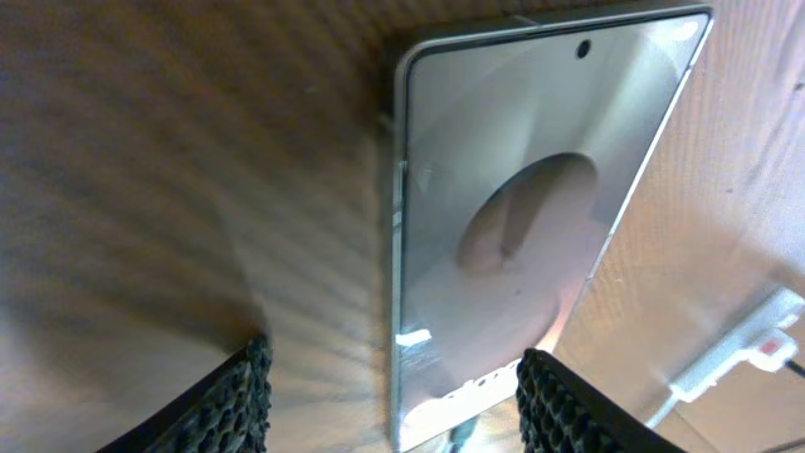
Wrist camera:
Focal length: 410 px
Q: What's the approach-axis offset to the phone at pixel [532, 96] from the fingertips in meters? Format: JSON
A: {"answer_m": 0.013}
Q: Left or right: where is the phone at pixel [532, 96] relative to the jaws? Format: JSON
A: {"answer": "right"}
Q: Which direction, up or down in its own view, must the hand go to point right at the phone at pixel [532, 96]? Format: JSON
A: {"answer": "up"}
